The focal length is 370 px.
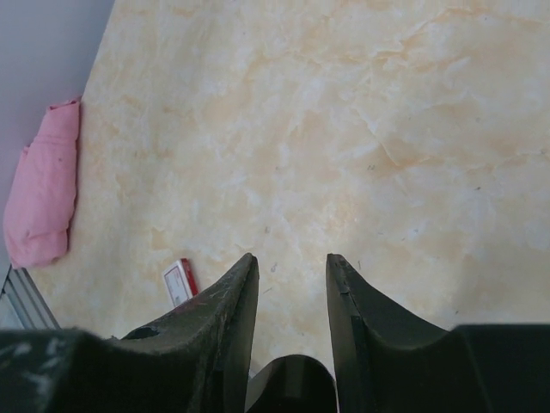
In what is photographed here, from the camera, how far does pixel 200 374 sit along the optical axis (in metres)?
0.07

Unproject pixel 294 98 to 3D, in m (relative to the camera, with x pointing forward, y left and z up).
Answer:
(0.372, -0.020, 0.108)

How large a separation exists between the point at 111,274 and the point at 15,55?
14.88 inches

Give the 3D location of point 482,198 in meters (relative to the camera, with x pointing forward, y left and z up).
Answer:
(0.256, -0.150, 0.006)

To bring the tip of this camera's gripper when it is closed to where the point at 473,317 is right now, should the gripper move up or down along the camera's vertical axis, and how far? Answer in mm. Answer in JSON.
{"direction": "down", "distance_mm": 57}

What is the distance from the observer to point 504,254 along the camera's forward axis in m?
0.24

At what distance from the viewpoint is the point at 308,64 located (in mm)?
366

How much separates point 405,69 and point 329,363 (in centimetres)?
25.8

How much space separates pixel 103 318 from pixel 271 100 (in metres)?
0.39

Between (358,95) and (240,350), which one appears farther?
(358,95)

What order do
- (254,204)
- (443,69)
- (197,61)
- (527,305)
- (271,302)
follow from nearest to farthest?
1. (527,305)
2. (443,69)
3. (271,302)
4. (254,204)
5. (197,61)

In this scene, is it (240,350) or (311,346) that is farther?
(311,346)

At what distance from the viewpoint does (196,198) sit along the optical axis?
1.467 ft

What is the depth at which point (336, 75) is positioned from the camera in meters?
0.34

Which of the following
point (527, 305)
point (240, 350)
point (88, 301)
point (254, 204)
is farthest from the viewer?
point (88, 301)

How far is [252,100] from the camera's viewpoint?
16.04 inches

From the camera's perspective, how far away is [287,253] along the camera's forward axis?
1.169 ft

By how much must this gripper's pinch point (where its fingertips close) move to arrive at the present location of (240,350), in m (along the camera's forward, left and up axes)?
(-0.044, 0.018, -0.019)

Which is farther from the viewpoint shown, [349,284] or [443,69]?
[443,69]

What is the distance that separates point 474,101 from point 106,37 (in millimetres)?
593

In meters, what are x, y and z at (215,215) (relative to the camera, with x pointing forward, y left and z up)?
(0.424, 0.066, -0.010)

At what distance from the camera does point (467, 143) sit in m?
0.27

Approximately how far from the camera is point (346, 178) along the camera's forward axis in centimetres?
32.6

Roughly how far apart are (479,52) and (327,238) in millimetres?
190

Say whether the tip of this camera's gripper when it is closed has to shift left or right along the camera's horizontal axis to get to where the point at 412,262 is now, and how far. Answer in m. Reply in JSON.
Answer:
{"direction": "right", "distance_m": 0.099}

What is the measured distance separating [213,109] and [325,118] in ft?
0.52

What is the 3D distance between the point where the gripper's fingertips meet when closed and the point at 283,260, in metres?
0.21
